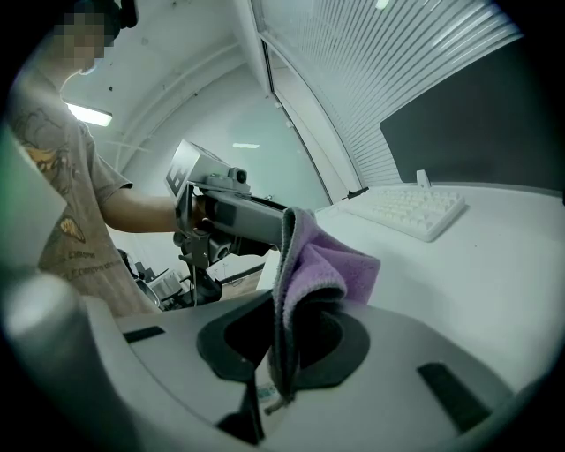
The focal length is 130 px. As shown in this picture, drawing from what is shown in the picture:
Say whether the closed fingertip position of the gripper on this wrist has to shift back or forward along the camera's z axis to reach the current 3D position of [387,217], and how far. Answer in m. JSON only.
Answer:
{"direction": "forward", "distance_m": 0.145}

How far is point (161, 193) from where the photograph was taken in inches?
76.43

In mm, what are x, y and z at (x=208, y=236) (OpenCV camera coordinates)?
(-92, 15, 149)

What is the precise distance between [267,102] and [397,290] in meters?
2.344

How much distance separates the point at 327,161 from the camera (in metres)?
1.782

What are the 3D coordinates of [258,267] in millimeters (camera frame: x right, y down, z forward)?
(-441, 739, 2131)

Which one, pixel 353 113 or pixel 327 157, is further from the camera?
pixel 327 157

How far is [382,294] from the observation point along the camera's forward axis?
13.6 centimetres

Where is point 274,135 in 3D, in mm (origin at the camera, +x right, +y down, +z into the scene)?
(-149, -1226, 1664)

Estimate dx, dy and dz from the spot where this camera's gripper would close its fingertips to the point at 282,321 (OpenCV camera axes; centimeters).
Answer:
(0.6, 1.1, -3.1)

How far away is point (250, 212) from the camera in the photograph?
10.4 centimetres

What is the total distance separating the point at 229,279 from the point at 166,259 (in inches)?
53.05

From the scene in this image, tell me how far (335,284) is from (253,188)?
198.6 centimetres

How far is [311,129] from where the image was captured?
5.326ft

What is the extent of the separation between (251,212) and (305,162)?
183.0cm

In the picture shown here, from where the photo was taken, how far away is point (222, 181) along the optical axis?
5.52 inches

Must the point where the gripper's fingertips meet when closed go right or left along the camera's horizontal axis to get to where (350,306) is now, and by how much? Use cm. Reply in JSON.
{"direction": "right", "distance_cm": 4.8}

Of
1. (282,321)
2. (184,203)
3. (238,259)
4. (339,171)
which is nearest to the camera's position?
(282,321)

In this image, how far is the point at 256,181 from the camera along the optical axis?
1.884m

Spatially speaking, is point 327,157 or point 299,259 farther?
point 327,157

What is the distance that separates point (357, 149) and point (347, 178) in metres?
1.389

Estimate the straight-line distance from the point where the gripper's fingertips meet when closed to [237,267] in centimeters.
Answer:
230.4

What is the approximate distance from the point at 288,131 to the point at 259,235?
1981 millimetres

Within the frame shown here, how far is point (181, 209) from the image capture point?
0.120 meters

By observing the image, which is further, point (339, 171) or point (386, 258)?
point (339, 171)

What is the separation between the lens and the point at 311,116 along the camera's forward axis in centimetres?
151.8

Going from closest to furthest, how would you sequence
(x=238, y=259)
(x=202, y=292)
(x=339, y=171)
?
(x=202, y=292) → (x=339, y=171) → (x=238, y=259)
